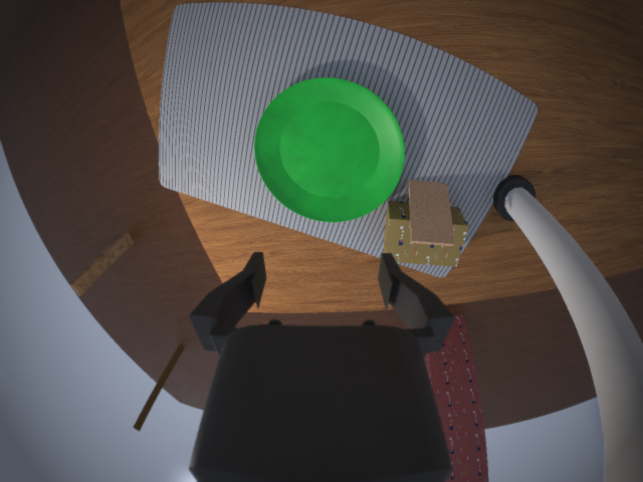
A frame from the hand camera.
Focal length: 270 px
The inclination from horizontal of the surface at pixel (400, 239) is 0 degrees.
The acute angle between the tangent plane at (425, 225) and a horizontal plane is 60 degrees.
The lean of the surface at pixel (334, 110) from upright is 90 degrees.
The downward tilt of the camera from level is 55 degrees.
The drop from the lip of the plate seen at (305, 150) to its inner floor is 2 centimetres.
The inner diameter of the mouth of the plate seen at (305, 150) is 26 centimetres.
